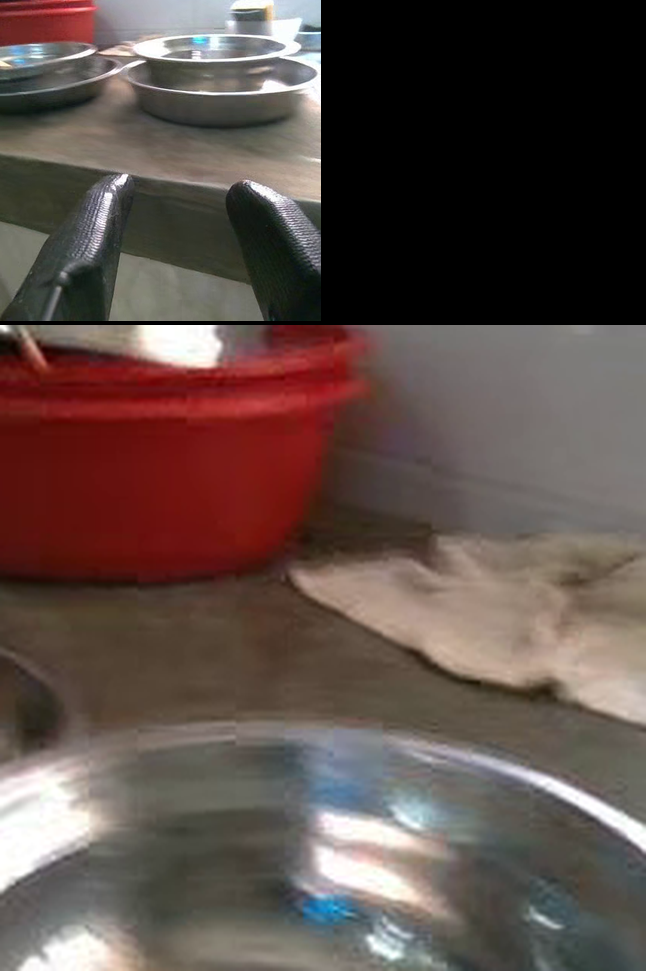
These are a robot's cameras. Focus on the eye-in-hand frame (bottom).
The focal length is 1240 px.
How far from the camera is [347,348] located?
0.598m

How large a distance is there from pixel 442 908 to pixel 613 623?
1.009 feet

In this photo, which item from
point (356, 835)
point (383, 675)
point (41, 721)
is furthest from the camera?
point (383, 675)

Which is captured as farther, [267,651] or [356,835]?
[267,651]

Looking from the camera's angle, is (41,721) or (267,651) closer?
(41,721)

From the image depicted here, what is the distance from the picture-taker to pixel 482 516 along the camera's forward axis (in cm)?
69.5

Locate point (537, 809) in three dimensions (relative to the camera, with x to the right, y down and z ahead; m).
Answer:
(0.044, 0.034, 0.261)

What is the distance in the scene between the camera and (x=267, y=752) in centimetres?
27.3

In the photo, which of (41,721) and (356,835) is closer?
(356,835)

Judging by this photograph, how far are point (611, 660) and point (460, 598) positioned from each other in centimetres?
9.3

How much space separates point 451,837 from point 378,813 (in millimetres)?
17

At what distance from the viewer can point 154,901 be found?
10.42 inches

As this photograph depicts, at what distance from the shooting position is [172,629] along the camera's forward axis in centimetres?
53.1

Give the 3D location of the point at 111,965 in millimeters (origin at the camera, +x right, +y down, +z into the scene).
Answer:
(-45, 68, 263)

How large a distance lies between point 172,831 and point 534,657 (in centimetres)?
27.0

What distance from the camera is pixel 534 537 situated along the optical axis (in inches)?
26.13

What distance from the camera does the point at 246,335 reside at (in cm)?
60.5

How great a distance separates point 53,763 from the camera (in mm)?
260

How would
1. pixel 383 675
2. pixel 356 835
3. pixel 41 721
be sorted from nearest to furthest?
pixel 356 835
pixel 41 721
pixel 383 675

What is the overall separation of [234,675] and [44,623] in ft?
0.328

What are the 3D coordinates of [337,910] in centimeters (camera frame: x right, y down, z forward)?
(0.3, 5.7, 27.1)

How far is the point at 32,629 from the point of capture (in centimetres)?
52.2

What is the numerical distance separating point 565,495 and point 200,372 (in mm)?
216
